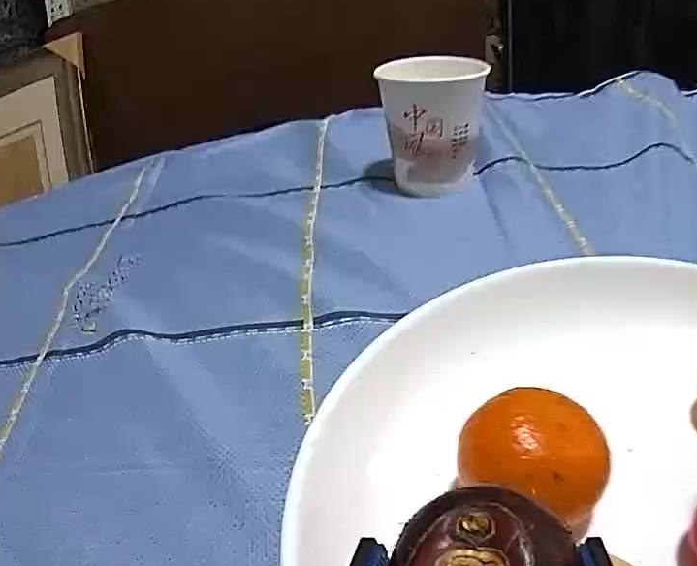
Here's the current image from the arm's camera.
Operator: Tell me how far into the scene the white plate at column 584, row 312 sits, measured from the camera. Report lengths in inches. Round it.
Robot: Approx. 9 in.
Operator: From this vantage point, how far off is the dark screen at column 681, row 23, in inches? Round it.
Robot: Approx. 42 in.
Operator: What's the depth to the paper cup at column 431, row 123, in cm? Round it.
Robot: Approx. 36 cm.
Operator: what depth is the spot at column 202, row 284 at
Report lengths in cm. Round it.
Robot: Approx. 33 cm.
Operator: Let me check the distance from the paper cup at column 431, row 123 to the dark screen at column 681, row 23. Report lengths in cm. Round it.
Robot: Approx. 108 cm.
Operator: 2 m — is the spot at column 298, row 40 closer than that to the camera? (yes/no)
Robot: Yes.
